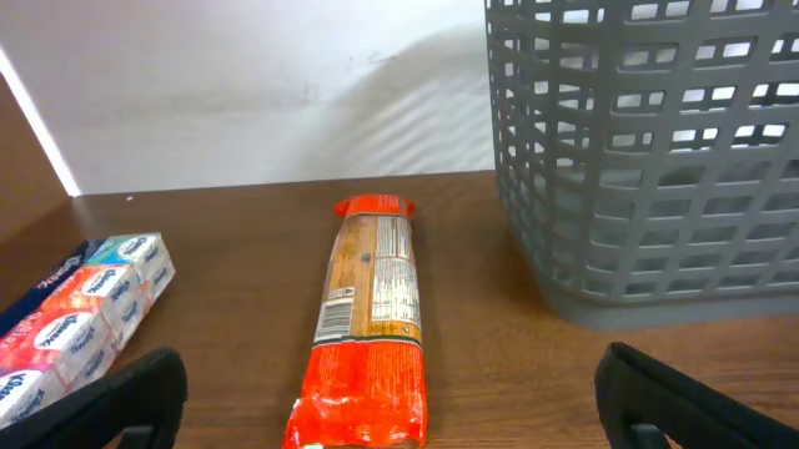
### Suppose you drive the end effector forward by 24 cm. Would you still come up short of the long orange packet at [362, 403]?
Nope

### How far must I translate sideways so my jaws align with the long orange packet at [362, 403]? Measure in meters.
0.02 m left, approximately.

